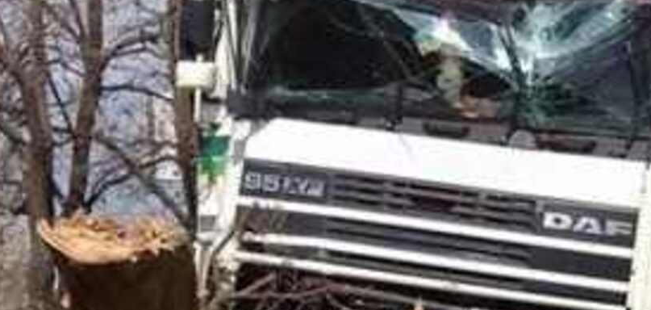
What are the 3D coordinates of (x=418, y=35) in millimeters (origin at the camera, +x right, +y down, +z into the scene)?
(538, -691, 11483)

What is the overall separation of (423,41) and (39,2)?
48.1ft

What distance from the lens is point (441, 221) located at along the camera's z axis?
11.2 m

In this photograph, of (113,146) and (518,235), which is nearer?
(518,235)

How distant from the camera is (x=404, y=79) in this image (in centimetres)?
1149

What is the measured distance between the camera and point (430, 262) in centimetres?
1112

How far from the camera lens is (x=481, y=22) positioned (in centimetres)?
1149

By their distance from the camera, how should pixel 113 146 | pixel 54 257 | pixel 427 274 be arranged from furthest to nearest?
pixel 113 146 > pixel 427 274 > pixel 54 257

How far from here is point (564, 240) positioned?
1113 centimetres

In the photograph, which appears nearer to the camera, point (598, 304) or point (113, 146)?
point (598, 304)

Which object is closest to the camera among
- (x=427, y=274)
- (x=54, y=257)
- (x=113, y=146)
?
(x=54, y=257)

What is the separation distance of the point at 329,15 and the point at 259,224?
138cm

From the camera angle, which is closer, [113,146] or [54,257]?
[54,257]

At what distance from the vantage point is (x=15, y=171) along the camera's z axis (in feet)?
94.3

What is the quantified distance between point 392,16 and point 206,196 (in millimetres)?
1593

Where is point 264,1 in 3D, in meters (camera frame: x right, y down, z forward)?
(-0.36, -0.91, 11.77)

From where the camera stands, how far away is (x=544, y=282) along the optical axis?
436 inches

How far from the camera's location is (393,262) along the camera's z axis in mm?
11124

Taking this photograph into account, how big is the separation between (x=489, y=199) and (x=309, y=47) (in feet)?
4.74

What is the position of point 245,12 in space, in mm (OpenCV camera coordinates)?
(-476, -851, 11869)

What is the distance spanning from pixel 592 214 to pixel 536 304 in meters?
0.60

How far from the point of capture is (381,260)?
11120 mm

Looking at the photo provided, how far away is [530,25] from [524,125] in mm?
598
